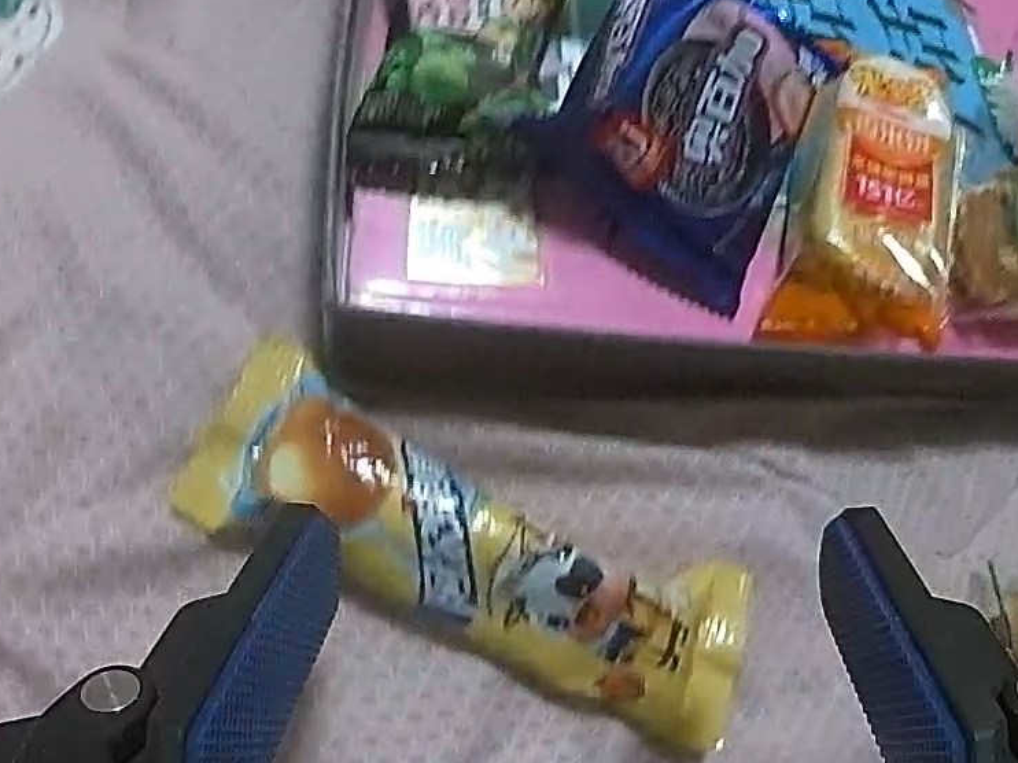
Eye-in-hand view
Of the two upright gridlines in a rule-of-thirds overlay, which one, left or right, is closer to the glossy blue foil biscuit pack?
(A) left (B) right
(B)

If the arm slides the glossy blue foil biscuit pack to the right in the image, does that move it away from or toward the yellow snack bar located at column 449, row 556?
(A) toward (B) away from
(B)

